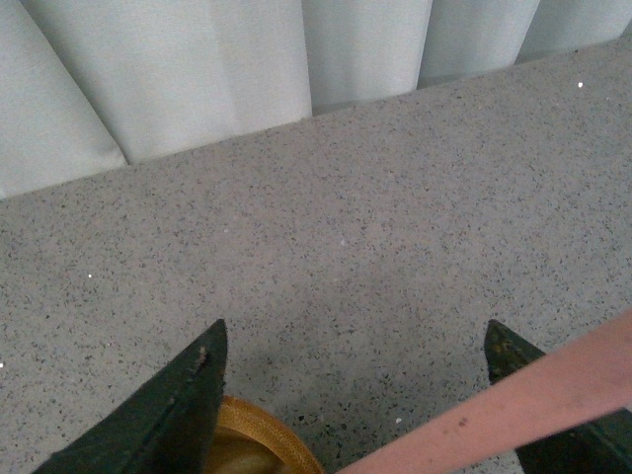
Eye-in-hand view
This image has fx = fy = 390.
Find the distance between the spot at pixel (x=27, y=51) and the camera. about 23.5 centimeters
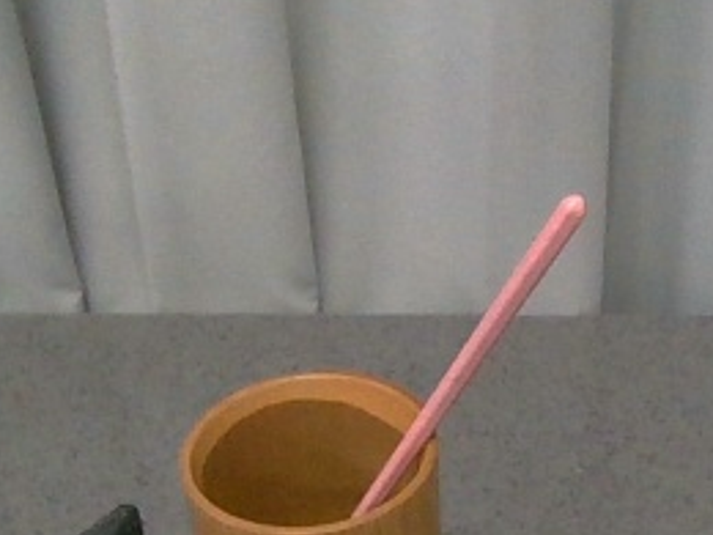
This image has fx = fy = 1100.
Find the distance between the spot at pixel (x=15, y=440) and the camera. about 57.1 centimeters
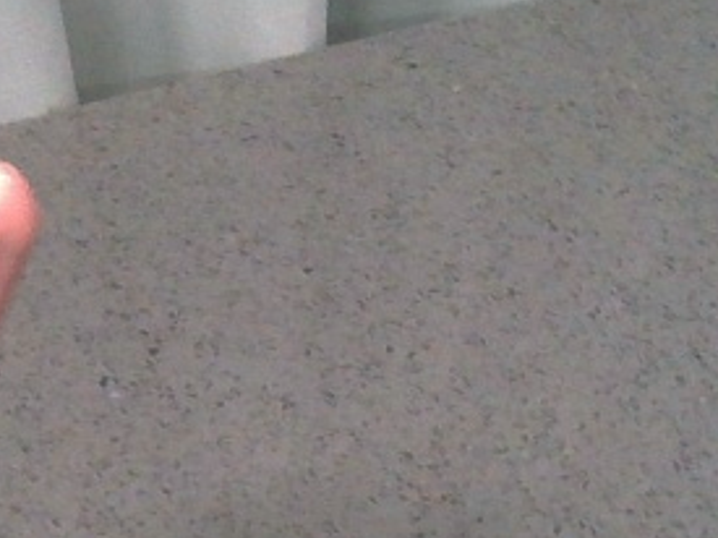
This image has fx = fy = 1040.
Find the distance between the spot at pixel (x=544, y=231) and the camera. about 37.9 centimeters
